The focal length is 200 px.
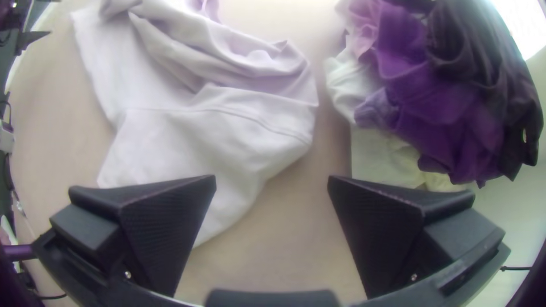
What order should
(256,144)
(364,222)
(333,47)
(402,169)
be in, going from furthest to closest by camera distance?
1. (333,47)
2. (402,169)
3. (256,144)
4. (364,222)

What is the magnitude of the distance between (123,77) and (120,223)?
0.202 metres

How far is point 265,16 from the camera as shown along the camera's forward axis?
244mm

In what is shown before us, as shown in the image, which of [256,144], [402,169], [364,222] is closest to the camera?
[364,222]

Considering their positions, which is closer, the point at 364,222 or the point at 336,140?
the point at 364,222

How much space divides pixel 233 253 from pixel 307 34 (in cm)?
28.1

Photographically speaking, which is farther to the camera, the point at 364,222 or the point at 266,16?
the point at 266,16

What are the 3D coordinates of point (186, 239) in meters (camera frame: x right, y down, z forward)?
(-0.041, 0.051, 0.074)

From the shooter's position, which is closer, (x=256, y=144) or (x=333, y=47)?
(x=256, y=144)

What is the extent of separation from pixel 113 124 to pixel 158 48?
0.101 meters

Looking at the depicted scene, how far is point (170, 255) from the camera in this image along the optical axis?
6.0 centimetres

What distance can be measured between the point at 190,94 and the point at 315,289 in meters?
0.249

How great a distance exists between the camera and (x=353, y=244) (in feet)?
0.253

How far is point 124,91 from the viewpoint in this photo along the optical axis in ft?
0.535

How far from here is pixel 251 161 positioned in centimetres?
14.6

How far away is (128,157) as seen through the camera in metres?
0.145

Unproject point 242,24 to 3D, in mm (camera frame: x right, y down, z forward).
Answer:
(-43, -144, 236)

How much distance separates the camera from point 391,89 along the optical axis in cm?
10.7

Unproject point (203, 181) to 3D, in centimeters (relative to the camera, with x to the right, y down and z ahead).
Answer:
(-3.5, 2.6, 9.2)

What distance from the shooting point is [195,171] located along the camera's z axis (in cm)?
15.1

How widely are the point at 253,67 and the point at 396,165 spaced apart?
18.2 centimetres

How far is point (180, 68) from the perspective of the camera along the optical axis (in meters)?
0.174

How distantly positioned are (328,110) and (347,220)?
15.0 centimetres
